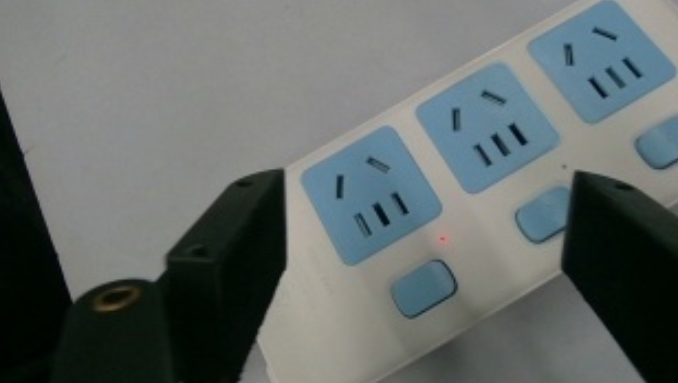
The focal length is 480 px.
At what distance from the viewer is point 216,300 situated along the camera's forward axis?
0.073 meters

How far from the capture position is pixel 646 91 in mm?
136

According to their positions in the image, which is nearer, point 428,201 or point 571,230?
point 571,230

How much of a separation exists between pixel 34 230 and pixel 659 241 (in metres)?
0.365

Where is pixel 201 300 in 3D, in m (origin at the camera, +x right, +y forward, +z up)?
(-0.020, 0.073, -0.016)

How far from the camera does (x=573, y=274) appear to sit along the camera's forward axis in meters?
0.097

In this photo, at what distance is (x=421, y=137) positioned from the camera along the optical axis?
14.9 centimetres

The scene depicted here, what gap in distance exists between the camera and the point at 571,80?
0.142 meters

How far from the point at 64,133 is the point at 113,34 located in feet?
0.166

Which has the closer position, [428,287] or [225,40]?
[428,287]

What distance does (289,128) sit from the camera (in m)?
0.193

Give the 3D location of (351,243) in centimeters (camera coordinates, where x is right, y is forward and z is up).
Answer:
(0.4, 14.5, -1.5)

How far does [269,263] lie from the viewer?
96 mm

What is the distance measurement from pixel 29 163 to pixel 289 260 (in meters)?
0.141

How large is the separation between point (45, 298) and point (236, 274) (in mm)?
297

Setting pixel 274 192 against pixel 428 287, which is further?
pixel 428 287

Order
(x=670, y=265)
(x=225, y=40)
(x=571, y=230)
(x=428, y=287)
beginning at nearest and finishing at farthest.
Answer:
(x=670, y=265)
(x=571, y=230)
(x=428, y=287)
(x=225, y=40)

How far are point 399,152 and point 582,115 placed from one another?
0.057 m

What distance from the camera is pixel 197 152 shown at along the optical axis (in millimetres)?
200

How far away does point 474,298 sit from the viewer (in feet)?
0.439

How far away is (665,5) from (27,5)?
0.280 metres

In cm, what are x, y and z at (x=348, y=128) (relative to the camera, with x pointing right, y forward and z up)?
(0.4, 18.7, 2.5)

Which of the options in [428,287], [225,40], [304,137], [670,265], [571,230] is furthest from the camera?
[225,40]
